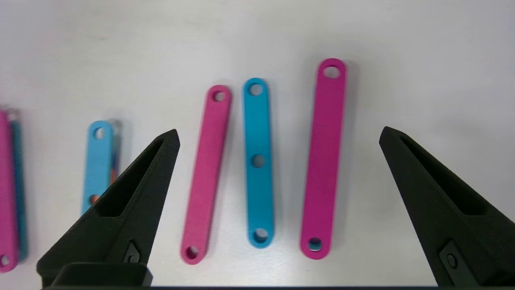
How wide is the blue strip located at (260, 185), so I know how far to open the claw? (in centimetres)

1.8

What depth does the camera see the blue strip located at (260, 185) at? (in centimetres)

18.0

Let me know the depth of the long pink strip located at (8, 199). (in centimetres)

20.6

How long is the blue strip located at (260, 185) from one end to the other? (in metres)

0.117

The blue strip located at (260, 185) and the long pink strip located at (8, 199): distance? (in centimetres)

20.1

